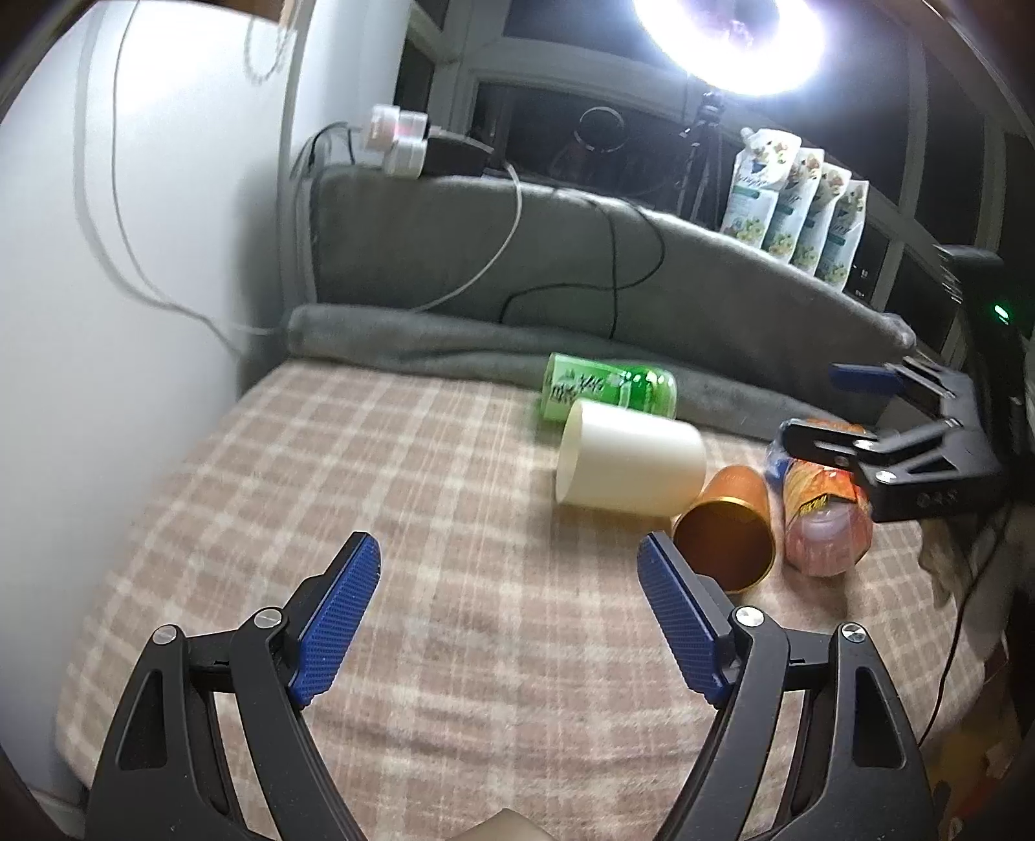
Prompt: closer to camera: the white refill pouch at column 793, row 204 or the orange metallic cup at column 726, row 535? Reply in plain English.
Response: The orange metallic cup, by the look of it.

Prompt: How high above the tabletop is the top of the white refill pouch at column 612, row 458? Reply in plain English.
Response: It reaches 7 centimetres.

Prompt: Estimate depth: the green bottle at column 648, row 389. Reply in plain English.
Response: Estimated at 32 centimetres.

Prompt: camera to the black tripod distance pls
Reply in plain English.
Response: That's 35 centimetres.

